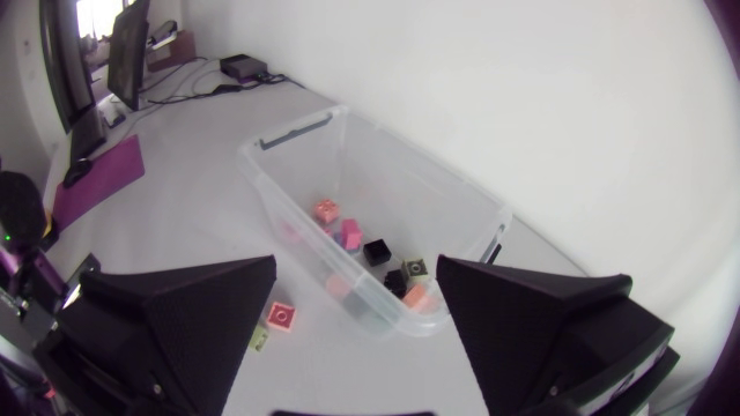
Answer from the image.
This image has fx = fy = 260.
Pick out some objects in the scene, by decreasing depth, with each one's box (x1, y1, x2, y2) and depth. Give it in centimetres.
- brown box: [146, 30, 197, 72], 147.7 cm
- pink toy block: [314, 199, 340, 224], 42.8 cm
- black toy block: [363, 239, 392, 267], 38.6 cm
- clear plastic bin: [237, 106, 512, 336], 37.1 cm
- pink toy block: [341, 218, 362, 251], 36.8 cm
- black toy block: [384, 269, 407, 299], 34.6 cm
- red toy block: [267, 302, 296, 332], 30.4 cm

